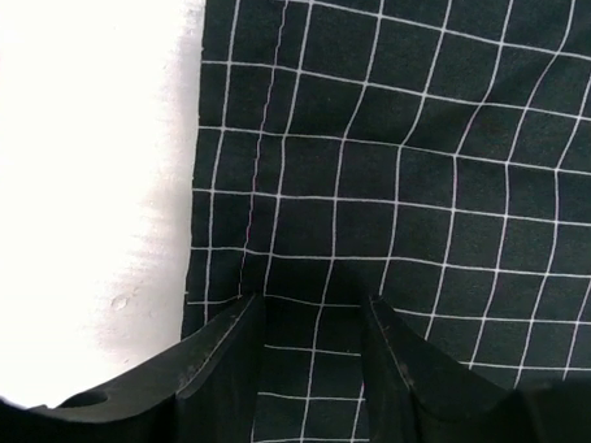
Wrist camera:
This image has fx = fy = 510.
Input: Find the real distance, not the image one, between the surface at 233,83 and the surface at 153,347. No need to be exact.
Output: 3 inches
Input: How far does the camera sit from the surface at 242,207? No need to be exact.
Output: 5 inches
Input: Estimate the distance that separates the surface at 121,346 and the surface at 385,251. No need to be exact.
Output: 3 inches
